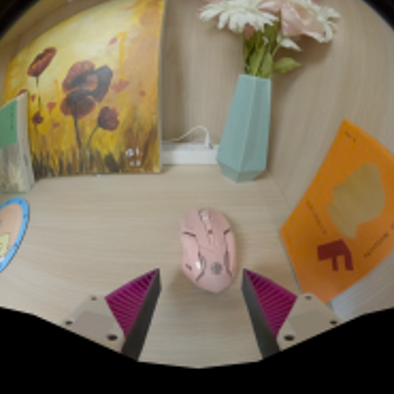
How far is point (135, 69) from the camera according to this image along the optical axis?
0.815 feet

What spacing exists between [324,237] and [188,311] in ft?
0.566

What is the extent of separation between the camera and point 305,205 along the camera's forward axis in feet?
0.684

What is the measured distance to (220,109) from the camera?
15.12 inches

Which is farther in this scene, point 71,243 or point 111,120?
point 111,120

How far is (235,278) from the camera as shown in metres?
0.212

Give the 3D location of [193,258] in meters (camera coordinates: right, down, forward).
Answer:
(-0.005, 0.068, 0.199)

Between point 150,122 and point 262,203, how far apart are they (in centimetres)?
24.5

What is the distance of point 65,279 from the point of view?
0.181 metres

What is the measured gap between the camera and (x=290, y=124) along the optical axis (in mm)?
292

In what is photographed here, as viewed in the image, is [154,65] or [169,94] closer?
[154,65]

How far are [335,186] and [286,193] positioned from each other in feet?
0.552

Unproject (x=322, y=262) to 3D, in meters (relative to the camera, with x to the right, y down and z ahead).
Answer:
(0.142, 0.074, 0.165)

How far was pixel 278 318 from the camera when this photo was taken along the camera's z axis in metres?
0.081

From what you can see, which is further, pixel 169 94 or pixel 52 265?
pixel 169 94

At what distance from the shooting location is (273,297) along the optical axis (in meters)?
0.105

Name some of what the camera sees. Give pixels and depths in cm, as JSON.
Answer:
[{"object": "pink mouse", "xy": [209, 248], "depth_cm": 20.1}, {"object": "pale bench", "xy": [88, 250], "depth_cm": 22.3}, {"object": "flower painting", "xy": [92, 84], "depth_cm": 25.1}, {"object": "orange card", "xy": [350, 209], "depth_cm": 13.5}]

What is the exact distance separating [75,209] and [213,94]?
360 mm
